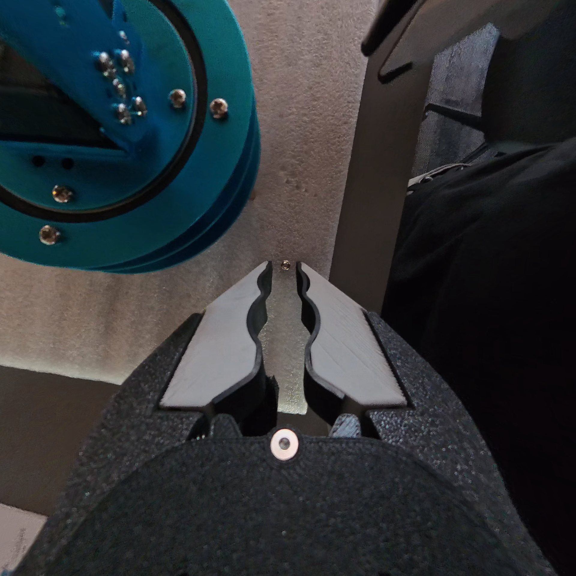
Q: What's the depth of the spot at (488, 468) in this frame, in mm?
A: About 52 millimetres
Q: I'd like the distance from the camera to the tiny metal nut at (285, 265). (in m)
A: About 0.156 metres
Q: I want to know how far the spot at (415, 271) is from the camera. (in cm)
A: About 19.3 centimetres
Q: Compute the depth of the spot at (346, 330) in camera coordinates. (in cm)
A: About 8.7 centimetres
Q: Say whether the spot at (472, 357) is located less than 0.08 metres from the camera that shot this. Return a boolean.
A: False
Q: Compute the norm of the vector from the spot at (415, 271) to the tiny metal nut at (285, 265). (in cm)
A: About 11.0 centimetres
